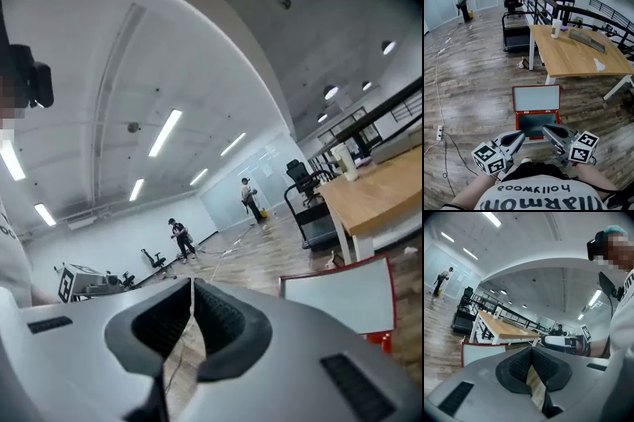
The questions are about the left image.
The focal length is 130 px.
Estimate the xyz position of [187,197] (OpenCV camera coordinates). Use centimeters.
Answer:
(-117.3, -68.4, 675.3)

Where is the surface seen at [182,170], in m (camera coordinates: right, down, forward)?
(-1.281, -1.847, 5.924)

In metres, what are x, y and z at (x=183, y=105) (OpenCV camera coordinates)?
(-0.615, -2.626, 2.812)

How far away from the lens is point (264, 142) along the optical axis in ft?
16.53

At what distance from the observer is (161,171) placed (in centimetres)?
500.0

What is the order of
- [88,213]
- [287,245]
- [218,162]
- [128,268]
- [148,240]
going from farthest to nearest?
[218,162]
[148,240]
[128,268]
[88,213]
[287,245]

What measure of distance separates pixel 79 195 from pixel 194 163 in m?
4.67

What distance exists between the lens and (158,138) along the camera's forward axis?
7.805ft

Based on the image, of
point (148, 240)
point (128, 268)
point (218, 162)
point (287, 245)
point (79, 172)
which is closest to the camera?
point (287, 245)

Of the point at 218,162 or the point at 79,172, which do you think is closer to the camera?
the point at 79,172

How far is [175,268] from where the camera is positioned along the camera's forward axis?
4.09 meters

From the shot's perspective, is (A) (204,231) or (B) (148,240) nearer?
(B) (148,240)

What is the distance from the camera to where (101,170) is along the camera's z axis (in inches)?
115.40

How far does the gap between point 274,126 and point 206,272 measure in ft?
18.46

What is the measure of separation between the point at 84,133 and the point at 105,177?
187.0cm

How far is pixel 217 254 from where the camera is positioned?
3461 mm

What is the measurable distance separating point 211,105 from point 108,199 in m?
4.56

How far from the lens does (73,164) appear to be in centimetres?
204.7

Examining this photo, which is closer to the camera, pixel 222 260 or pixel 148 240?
pixel 222 260

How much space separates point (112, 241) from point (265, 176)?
6460 millimetres

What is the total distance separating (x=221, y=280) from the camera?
2.02m

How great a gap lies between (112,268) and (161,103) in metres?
5.14

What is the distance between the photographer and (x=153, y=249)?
4.87m
